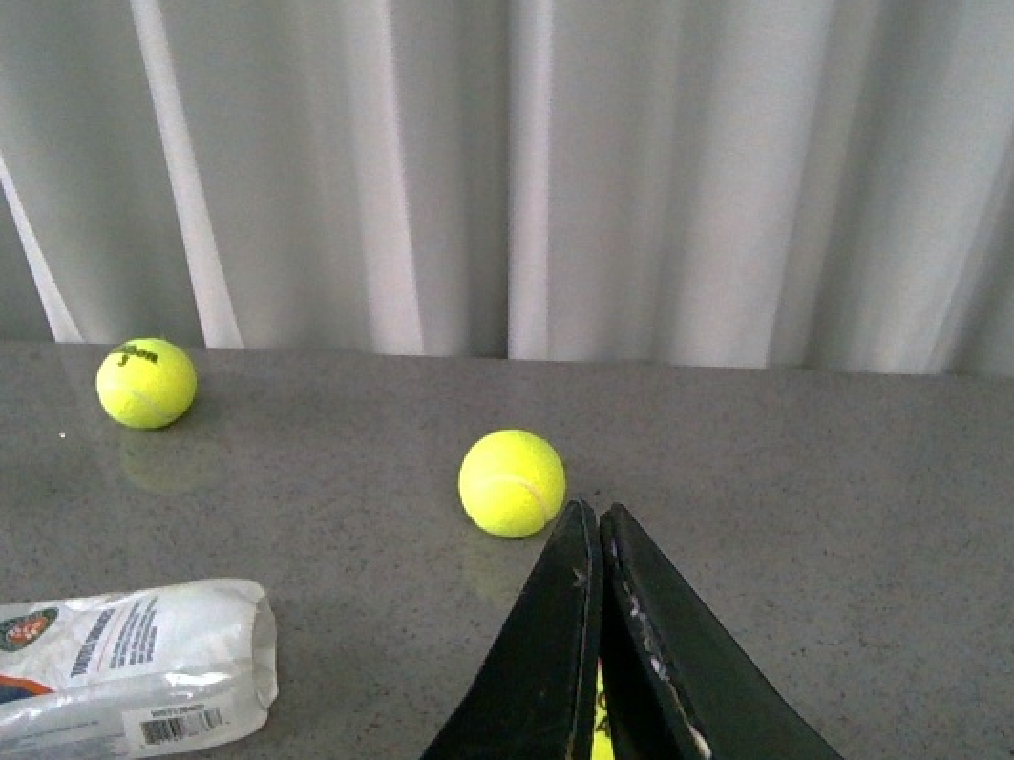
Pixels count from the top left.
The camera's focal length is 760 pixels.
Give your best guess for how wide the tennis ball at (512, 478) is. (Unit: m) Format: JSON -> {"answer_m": 0.066}
